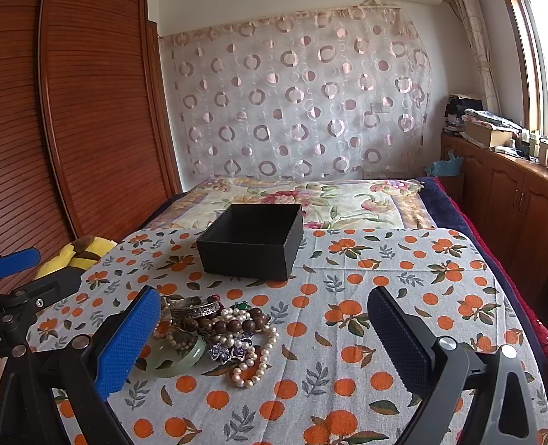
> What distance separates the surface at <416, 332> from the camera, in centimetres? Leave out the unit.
7.0
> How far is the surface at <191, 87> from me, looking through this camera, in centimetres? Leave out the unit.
201.7
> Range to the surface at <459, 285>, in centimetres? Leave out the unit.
26.3
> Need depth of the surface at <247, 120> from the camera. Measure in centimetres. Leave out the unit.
208.9
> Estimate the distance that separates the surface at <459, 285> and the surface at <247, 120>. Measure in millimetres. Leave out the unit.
2122
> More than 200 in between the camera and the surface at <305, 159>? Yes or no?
No.
